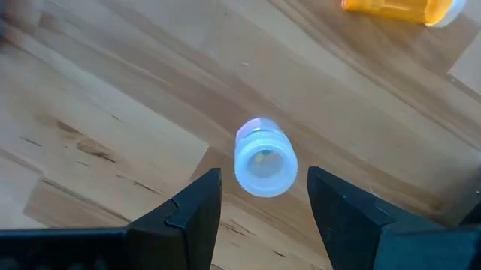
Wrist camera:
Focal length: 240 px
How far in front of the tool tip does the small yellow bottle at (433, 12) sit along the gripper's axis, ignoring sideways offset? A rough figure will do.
8 centimeters
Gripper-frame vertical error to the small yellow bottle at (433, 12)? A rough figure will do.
up by 8 centimeters
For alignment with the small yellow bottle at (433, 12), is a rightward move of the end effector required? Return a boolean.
true
